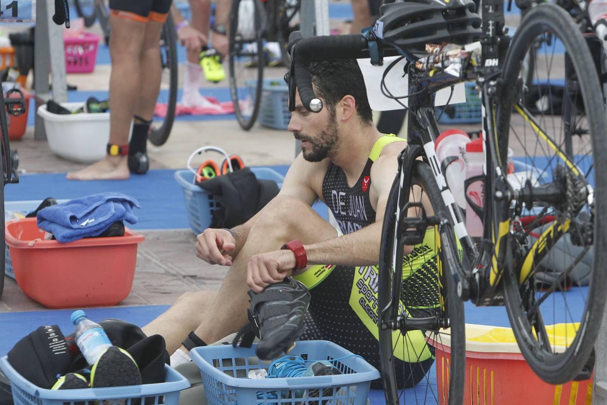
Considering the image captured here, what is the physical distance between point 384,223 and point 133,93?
5695mm

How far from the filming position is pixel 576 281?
3963mm

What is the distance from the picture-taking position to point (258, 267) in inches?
184

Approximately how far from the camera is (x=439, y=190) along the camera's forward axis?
3969mm

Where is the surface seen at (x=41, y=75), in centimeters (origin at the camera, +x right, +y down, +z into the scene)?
(-188, -91, 1343)

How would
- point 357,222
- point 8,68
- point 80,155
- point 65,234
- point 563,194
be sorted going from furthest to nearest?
point 8,68 > point 80,155 > point 65,234 > point 357,222 > point 563,194

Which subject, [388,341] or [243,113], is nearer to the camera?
[388,341]

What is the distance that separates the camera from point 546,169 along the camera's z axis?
3465mm

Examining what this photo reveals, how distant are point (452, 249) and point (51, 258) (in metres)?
3.07

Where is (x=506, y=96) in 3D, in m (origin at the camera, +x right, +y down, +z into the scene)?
(0.37, -0.19, 3.41)

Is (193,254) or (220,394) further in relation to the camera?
(193,254)

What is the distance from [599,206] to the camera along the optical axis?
2928 mm

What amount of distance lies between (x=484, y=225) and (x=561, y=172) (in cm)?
35

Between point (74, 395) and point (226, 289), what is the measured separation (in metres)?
1.33

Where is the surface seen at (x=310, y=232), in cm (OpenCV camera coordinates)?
(2, 8, 528)

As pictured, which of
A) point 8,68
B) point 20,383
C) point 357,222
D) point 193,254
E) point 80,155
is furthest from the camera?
point 8,68

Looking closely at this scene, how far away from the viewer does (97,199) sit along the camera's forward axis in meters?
6.73

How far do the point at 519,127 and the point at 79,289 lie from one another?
319cm

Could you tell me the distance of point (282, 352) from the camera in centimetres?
466

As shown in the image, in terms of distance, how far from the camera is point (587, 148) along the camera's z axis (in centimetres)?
368

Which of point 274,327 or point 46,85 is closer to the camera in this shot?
point 274,327

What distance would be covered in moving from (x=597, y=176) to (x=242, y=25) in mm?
11911

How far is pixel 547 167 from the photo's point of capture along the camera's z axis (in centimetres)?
343
